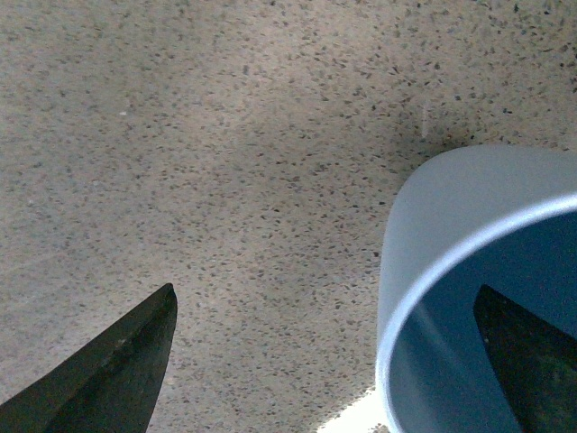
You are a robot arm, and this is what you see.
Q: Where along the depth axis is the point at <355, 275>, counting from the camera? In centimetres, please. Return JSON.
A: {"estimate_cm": 18.6}
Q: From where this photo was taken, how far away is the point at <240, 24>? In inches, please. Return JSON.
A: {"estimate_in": 6.7}
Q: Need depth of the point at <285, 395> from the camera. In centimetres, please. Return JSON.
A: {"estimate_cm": 21.6}
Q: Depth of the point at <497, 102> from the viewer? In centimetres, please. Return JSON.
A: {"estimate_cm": 14.7}
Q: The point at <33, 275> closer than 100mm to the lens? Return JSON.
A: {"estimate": false}
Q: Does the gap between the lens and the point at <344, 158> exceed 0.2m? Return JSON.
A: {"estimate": false}
